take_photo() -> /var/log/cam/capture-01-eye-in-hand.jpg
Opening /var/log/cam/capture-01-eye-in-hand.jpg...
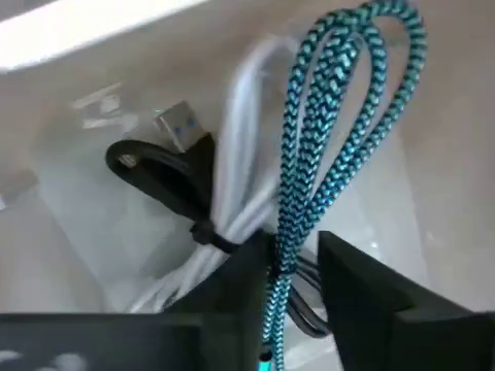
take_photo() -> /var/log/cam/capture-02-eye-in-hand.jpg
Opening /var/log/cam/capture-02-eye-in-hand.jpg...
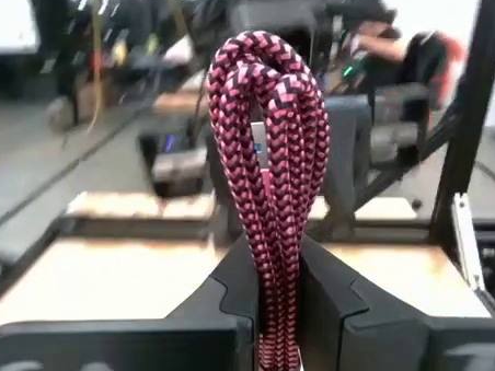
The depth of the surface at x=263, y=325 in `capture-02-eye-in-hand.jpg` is 84 millimetres.
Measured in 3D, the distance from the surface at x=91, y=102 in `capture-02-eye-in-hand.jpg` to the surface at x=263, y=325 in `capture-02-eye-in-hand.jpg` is 4618 millimetres.
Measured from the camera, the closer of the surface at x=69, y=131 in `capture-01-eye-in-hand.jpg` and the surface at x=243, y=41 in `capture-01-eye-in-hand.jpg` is the surface at x=69, y=131 in `capture-01-eye-in-hand.jpg`.
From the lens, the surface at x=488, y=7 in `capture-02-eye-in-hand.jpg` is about 494 millimetres away.
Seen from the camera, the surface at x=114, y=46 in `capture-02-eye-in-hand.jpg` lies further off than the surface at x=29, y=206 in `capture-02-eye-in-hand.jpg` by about 1299 millimetres.
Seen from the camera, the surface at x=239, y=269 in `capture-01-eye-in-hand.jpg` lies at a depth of 77 millimetres.
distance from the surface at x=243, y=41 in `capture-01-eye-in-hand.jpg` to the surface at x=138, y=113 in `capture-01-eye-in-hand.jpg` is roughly 55 millimetres
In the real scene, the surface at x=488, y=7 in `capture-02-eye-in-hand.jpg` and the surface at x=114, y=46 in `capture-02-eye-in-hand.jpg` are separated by 4063 millimetres, point to point.
